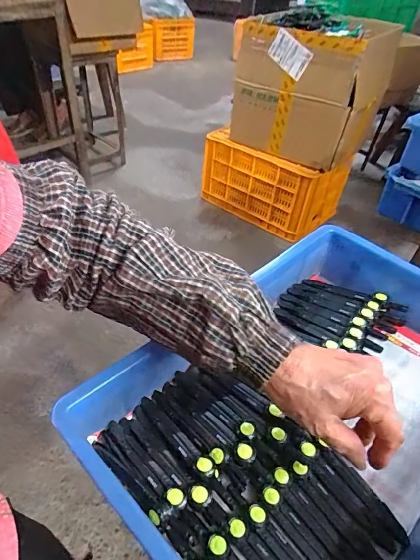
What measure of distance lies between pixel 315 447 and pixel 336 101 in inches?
43.41

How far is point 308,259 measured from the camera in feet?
1.706

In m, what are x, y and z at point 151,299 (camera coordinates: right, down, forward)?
(-0.046, 0.016, 0.285)

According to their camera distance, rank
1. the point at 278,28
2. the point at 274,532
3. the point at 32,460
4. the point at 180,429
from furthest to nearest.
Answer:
1. the point at 278,28
2. the point at 32,460
3. the point at 180,429
4. the point at 274,532

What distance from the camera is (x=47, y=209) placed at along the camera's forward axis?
272 millimetres

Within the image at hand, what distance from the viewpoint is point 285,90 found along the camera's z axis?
1.255m

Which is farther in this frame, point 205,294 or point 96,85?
point 96,85

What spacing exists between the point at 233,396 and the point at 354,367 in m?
0.149

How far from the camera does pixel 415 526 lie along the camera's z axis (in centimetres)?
31.9

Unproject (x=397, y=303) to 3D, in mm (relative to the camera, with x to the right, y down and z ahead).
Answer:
(241, 33, 499)

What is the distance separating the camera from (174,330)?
0.283m

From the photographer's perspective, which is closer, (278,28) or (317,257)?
(317,257)

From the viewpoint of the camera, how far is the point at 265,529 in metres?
0.296

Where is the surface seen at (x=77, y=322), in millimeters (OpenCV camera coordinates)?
(-391, 127, 1064)

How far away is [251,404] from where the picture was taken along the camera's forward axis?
367 mm

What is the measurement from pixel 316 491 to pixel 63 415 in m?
0.235

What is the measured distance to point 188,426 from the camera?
0.345 m

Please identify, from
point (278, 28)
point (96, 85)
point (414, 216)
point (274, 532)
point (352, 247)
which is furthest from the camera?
point (96, 85)

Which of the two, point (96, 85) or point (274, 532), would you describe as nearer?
point (274, 532)

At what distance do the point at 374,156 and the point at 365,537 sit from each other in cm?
231.6

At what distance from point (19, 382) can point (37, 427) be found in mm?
150

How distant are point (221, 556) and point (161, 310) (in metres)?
0.203

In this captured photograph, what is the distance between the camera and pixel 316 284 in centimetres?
52.6
